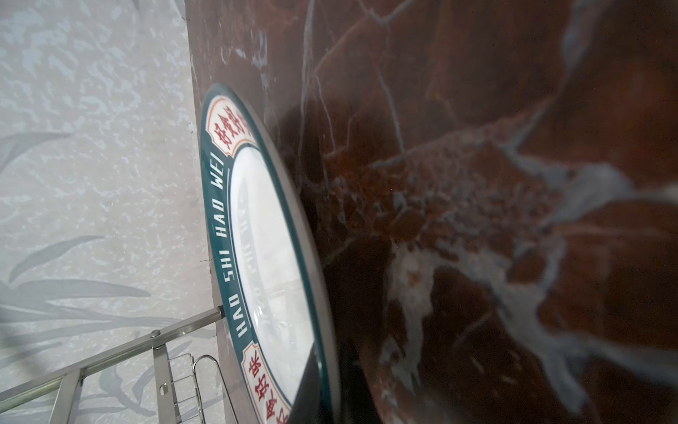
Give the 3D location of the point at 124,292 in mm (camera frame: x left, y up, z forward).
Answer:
(319, -113, 369)

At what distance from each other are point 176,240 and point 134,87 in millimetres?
207

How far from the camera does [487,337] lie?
2.43 inches

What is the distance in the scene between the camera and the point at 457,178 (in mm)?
62

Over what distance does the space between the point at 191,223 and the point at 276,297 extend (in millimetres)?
301

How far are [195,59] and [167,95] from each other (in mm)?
83

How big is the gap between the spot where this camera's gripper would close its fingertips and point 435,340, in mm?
42

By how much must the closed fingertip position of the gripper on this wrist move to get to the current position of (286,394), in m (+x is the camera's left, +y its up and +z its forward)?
(0.025, -0.051, 0.049)

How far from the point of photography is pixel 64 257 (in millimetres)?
311

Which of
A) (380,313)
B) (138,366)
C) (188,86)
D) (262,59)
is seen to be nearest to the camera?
(380,313)

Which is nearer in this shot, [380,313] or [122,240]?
[380,313]

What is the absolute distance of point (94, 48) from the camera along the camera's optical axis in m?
0.26

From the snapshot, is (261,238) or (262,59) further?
(261,238)

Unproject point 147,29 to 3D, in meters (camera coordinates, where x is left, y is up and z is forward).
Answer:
(0.211, 0.200, 0.276)

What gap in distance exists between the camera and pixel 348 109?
0.09 meters

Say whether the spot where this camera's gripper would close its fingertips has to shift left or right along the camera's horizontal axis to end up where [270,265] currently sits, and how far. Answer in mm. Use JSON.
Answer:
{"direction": "left", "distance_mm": 38}

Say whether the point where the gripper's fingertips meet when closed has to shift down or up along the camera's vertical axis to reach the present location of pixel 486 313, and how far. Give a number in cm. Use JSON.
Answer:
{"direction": "up", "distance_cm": 2.7}

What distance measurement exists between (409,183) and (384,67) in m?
0.04

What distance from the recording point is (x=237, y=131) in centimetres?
14.1

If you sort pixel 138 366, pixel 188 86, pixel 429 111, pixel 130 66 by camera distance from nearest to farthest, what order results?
pixel 429 111, pixel 130 66, pixel 188 86, pixel 138 366

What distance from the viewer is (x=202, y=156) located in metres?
0.19

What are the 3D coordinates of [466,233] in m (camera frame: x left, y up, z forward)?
(-0.036, -0.005, 0.062)

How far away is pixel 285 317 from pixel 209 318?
21.3cm

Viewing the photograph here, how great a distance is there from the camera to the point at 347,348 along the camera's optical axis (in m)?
0.08

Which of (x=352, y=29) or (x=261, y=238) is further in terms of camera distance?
(x=261, y=238)

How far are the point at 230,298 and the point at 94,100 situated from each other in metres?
0.28

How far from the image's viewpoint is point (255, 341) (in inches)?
7.25
